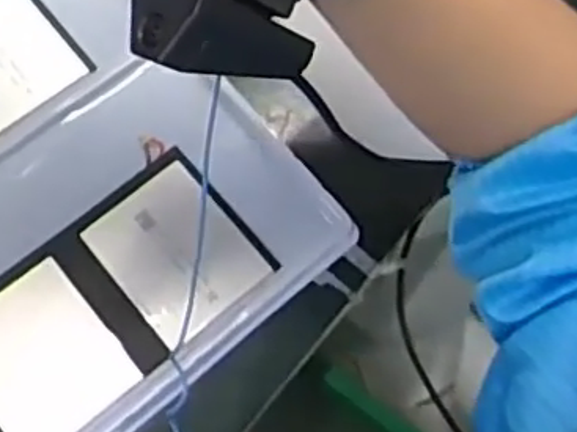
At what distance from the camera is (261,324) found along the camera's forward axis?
0.494 meters

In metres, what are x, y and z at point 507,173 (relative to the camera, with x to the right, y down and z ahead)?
(0.085, -0.018, 0.375)

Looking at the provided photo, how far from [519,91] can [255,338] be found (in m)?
0.196

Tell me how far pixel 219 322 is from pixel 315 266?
0.065m

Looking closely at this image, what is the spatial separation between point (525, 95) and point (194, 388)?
22.3 cm

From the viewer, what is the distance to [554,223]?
0.366 meters

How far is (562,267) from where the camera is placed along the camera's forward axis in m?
0.338

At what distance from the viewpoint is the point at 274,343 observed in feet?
1.619

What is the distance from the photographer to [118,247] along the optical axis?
0.496 metres

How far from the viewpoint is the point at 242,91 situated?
1.781 feet

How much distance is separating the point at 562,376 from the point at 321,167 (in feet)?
0.714

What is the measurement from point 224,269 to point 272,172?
65 mm

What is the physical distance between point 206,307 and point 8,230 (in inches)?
4.59

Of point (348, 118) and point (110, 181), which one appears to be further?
point (110, 181)

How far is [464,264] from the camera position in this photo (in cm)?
41.0

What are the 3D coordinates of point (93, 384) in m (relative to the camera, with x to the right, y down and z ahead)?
(-0.103, 0.089, 0.475)

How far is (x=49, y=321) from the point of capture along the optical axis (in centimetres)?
47.9

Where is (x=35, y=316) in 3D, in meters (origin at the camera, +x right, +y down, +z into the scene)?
(-0.136, 0.055, 0.479)

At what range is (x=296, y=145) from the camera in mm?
532
